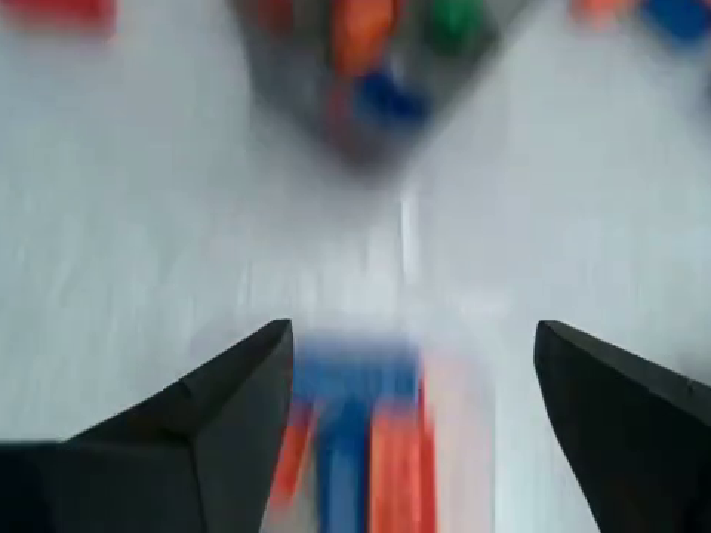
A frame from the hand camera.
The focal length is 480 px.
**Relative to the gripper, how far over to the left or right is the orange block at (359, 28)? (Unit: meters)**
Left: 0.014 meters

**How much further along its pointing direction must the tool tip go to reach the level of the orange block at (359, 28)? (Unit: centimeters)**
26.4 centimeters

